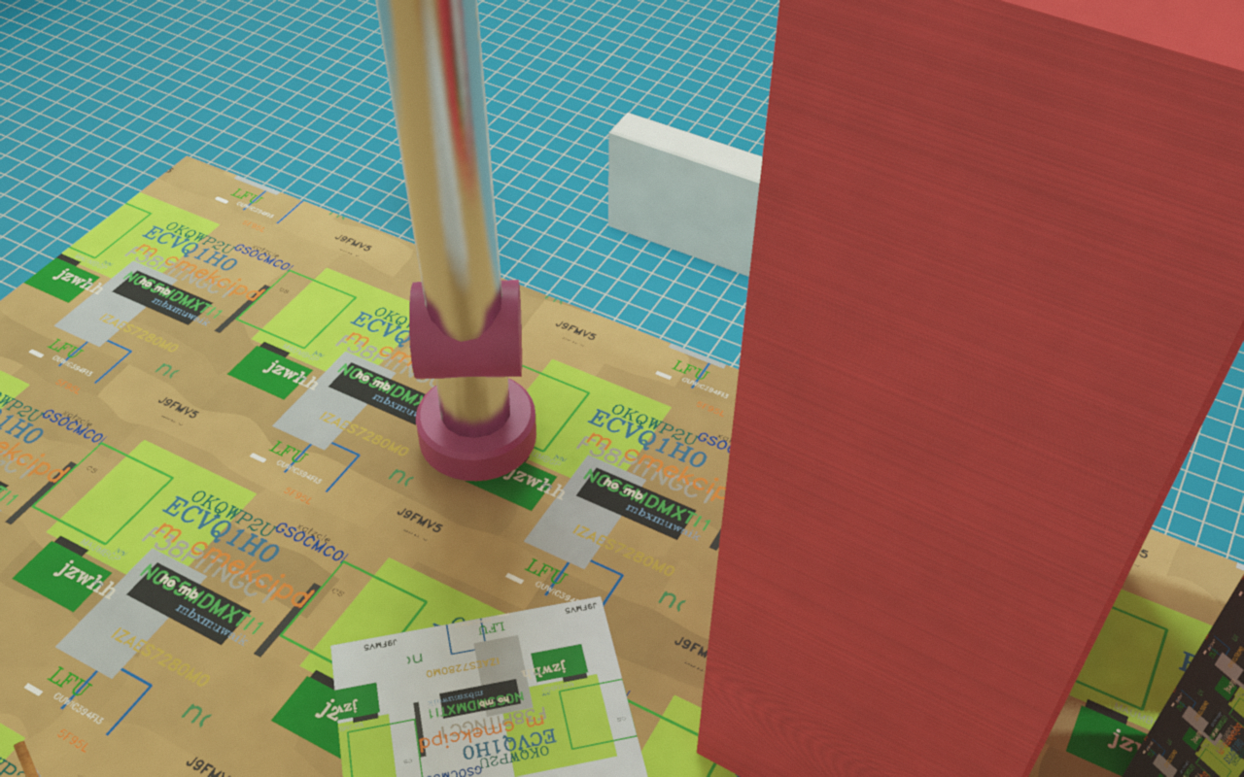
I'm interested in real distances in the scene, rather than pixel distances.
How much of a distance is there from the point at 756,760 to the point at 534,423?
35.4 centimetres

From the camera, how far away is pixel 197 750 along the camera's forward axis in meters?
0.954

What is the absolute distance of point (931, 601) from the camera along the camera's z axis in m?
0.708

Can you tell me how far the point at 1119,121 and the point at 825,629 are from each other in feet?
1.260

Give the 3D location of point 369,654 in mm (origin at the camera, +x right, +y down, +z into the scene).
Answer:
(-191, 201, 1010)

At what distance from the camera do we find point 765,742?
896mm

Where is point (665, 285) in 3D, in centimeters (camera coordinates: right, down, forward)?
(8.7, -20.9, 269.4)

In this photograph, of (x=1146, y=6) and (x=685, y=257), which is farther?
(x=685, y=257)

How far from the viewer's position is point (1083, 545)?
62.3 centimetres

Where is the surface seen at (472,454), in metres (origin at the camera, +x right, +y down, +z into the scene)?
(-0.123, 0.054, 1.103)

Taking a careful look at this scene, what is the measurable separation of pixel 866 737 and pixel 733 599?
124 millimetres

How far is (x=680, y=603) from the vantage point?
1.046 meters

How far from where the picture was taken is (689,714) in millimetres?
979

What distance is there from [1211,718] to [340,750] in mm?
588

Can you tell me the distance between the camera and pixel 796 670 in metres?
0.819

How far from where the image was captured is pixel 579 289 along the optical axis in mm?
2681

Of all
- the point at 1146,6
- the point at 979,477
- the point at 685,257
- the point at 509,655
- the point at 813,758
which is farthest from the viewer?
the point at 685,257

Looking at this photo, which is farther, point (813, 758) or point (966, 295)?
point (813, 758)

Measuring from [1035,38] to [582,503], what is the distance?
0.699m

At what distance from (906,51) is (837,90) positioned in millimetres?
36

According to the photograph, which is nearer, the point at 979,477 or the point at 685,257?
the point at 979,477

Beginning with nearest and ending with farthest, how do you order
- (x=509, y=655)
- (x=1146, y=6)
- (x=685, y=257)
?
1. (x=1146, y=6)
2. (x=509, y=655)
3. (x=685, y=257)

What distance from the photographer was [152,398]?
3.898 feet
